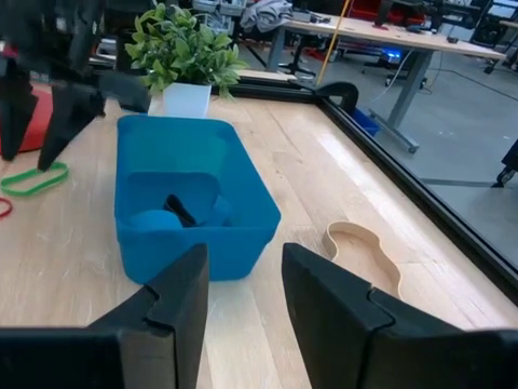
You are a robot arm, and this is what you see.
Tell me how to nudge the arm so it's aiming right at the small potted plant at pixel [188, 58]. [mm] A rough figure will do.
Just 40 mm to the left and 65 mm up.

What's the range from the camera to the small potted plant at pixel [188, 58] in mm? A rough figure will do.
I'd say 442 mm.

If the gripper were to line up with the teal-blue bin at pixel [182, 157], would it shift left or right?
Left, that's it.

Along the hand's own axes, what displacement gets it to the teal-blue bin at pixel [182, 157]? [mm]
The fingertips will meet the teal-blue bin at pixel [182, 157] after a gripper-frame move of 44 mm to the left, 45 mm down and 307 mm forward.

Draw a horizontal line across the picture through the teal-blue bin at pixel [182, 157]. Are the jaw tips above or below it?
The jaw tips appear below the teal-blue bin at pixel [182, 157] in the picture.

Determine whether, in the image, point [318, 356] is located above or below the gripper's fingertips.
Point [318, 356] appears below the gripper's fingertips in the image.

